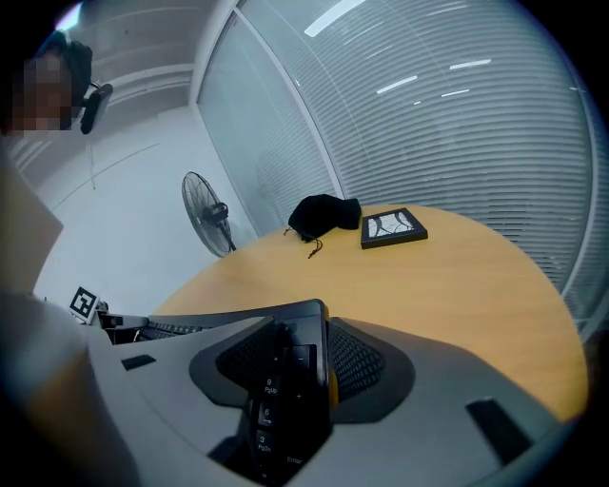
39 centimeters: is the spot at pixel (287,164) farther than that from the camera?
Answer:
Yes
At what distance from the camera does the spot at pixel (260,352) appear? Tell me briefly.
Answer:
Close to 8.2 centimeters.
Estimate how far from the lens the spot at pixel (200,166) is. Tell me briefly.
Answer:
Estimated at 121.5 centimeters.
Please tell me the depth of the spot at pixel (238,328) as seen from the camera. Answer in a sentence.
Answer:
That's 7.8 centimeters.
